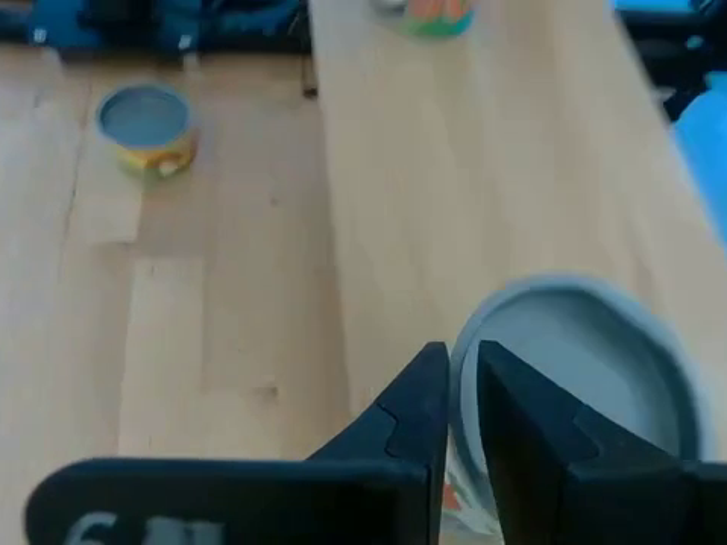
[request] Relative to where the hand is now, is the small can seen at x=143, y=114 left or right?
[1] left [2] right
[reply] [1]
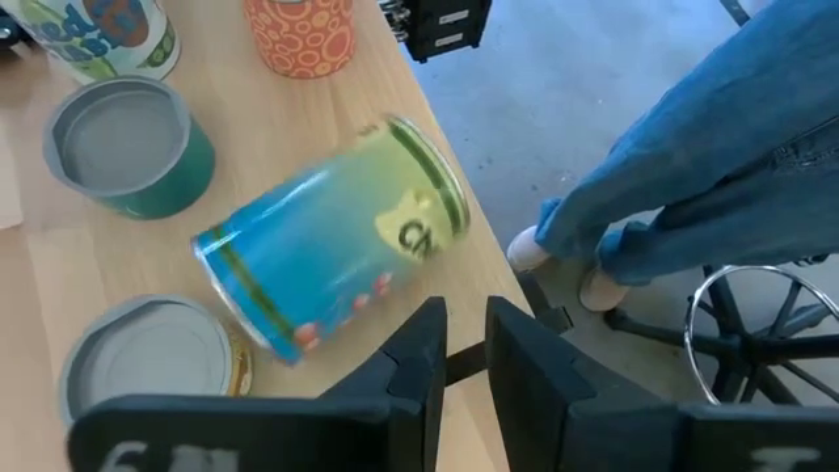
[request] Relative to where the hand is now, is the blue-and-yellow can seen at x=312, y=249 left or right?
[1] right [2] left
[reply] [2]
